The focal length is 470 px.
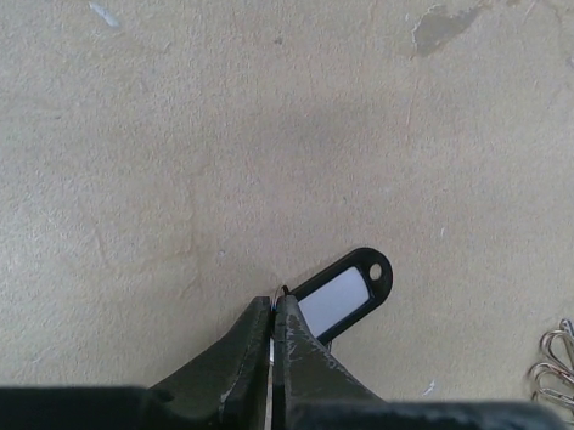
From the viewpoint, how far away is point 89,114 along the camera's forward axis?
140mm

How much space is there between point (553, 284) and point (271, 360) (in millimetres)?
141

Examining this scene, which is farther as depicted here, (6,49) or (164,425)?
(6,49)

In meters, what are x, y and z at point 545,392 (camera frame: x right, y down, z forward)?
(0.108, 0.075, 0.191)

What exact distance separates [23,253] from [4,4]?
69 mm

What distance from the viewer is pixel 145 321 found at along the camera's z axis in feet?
0.473

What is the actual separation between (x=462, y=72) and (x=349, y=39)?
0.048 metres

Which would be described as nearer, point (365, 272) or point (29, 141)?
point (29, 141)

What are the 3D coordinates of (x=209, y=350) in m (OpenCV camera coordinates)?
(-0.016, 0.028, 0.099)

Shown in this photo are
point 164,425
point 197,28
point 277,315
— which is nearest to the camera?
point 164,425

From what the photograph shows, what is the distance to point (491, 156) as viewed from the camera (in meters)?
0.184

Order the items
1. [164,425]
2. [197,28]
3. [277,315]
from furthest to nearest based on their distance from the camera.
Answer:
[197,28], [277,315], [164,425]

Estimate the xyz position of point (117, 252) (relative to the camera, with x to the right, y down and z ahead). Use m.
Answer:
(-0.051, 0.011, 0.142)

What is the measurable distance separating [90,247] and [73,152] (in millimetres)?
28

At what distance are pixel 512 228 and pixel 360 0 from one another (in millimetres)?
106

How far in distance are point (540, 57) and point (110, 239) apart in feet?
0.589

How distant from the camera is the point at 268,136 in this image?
156 millimetres

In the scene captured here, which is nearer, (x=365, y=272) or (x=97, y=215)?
(x=97, y=215)

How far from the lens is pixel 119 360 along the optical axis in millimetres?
142

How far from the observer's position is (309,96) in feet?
0.527

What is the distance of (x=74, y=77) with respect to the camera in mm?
139

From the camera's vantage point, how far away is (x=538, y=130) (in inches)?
7.51

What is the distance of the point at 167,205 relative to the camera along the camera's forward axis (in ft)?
0.480
